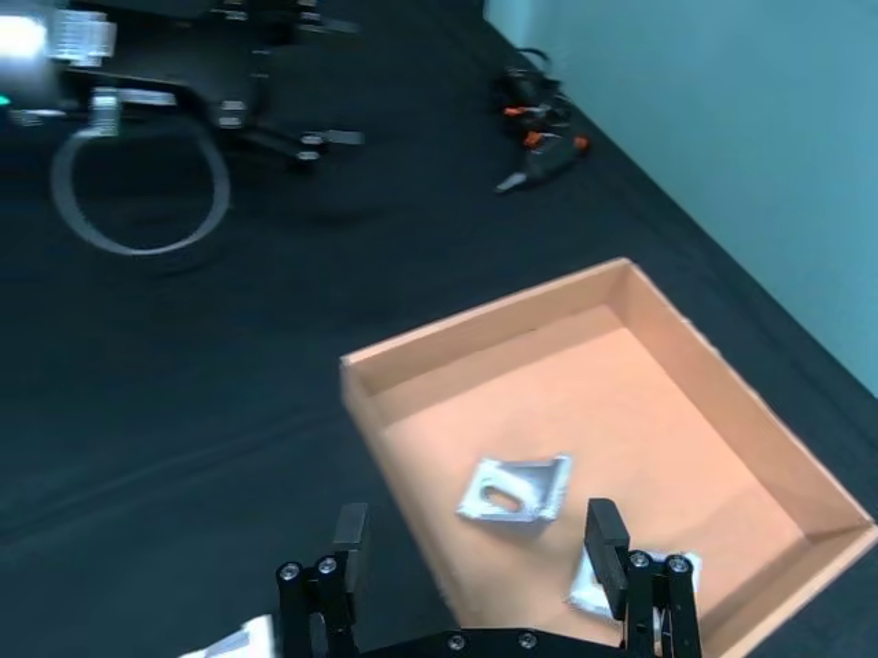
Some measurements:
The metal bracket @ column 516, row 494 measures 3 cm across.
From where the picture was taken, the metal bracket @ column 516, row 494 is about 29 cm away.
